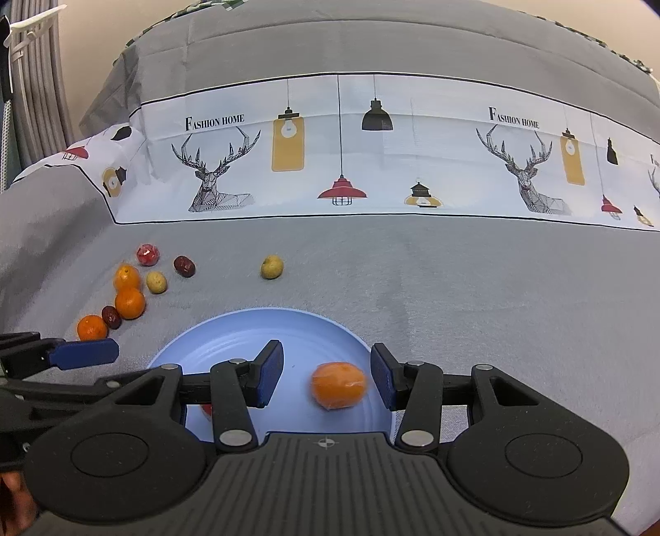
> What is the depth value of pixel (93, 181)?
~41.3 cm
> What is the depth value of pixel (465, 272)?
~34.4 cm
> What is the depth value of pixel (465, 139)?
~50.7 cm
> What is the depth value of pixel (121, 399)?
~6.5 cm
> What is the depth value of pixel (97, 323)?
~26.5 cm
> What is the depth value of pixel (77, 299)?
~32.0 cm
